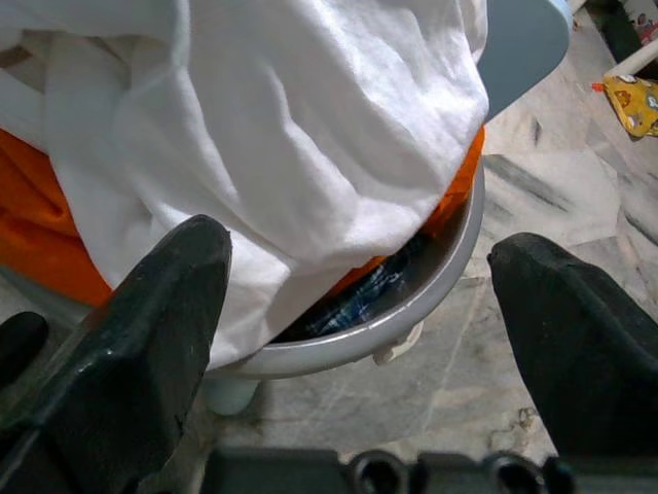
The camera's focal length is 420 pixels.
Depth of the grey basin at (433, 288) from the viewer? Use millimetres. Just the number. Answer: 271
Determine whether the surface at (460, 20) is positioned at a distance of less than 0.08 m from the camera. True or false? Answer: false
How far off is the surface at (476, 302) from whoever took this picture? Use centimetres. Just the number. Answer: 98.8
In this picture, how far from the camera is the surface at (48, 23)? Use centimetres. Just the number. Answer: 13.0
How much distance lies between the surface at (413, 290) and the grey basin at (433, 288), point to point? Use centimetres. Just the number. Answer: 1.3
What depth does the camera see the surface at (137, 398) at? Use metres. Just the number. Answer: 0.062
